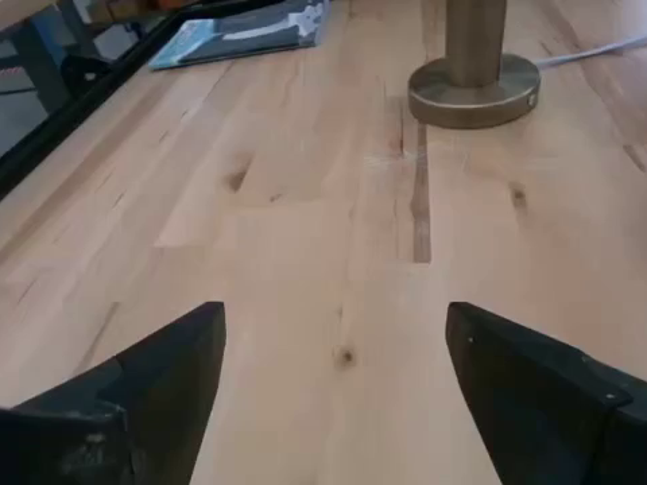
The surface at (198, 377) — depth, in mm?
83

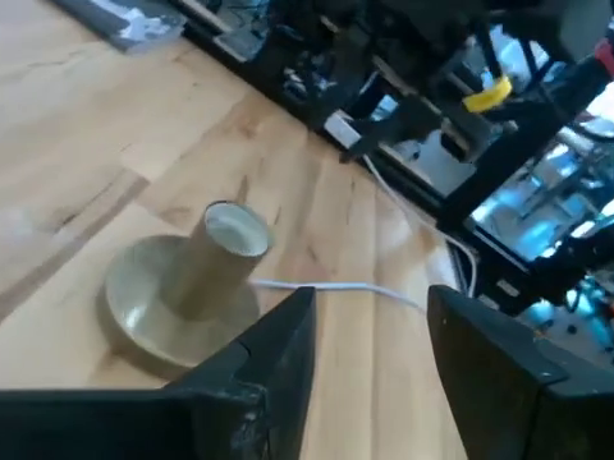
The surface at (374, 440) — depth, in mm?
287

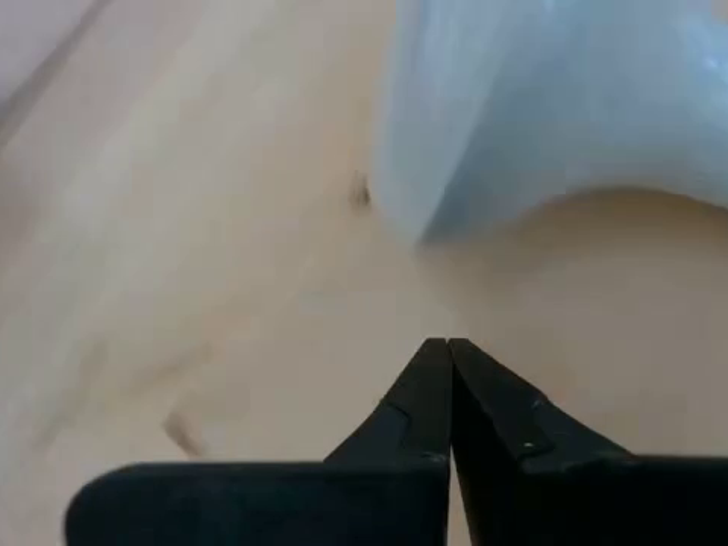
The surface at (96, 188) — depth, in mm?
184

